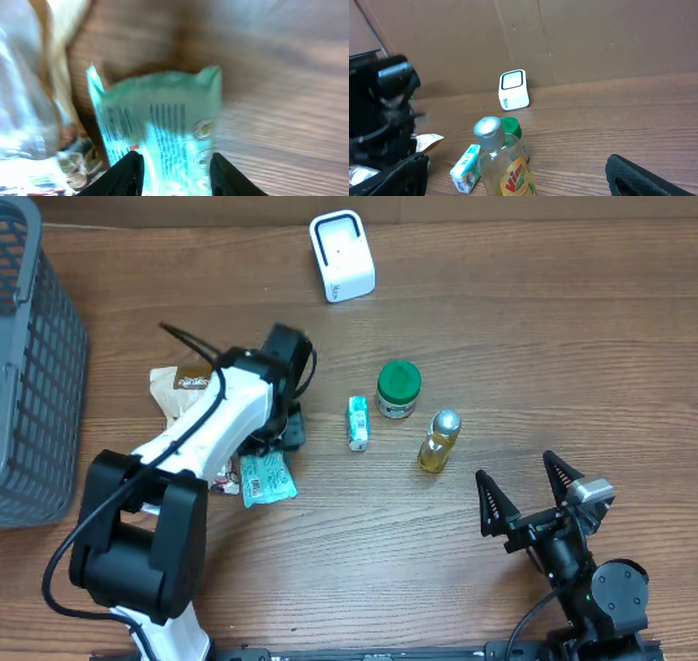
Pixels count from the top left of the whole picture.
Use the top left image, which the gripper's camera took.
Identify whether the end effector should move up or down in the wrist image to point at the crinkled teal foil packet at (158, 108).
up
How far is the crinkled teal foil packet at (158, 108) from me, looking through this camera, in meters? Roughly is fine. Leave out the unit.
0.10
